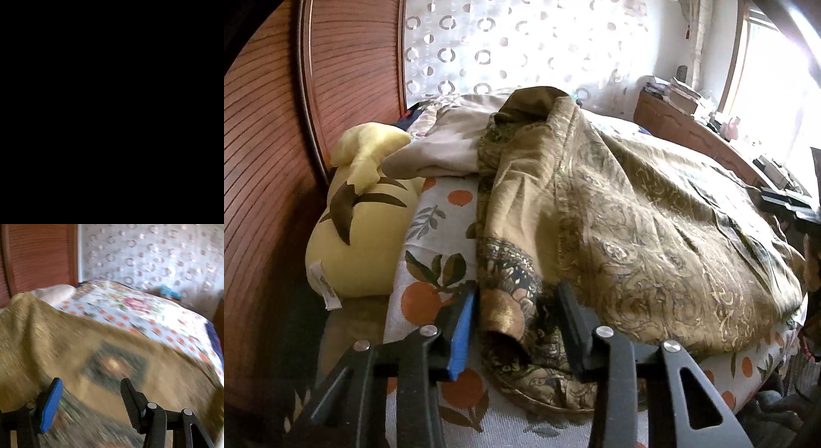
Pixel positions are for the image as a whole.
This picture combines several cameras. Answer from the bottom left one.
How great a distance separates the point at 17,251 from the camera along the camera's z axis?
21.29 inches

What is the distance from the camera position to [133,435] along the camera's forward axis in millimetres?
133

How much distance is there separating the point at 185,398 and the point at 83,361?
0.643 feet

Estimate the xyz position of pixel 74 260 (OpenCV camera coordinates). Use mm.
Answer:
(-351, -801, 1143)

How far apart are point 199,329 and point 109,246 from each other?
5.390ft

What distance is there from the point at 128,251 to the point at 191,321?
4.295 ft

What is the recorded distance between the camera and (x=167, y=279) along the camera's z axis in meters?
1.647

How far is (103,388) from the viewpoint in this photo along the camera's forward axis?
189mm

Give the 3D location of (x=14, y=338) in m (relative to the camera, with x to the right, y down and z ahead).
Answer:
(-0.224, -0.001, 0.239)

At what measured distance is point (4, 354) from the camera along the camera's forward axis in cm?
20.4

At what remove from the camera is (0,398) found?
0.134 metres

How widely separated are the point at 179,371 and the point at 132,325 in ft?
0.540

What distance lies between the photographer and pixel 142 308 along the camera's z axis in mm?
1023

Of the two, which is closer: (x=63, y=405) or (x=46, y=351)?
(x=63, y=405)

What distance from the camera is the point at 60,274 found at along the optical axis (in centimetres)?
103.9

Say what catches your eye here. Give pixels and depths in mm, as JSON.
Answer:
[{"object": "dotted curtain", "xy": [144, 248], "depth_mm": 1501}, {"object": "floral bedspread", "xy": [136, 306], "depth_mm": 1040}]

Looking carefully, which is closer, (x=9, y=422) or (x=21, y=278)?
(x=9, y=422)

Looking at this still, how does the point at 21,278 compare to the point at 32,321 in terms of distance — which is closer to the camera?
the point at 32,321
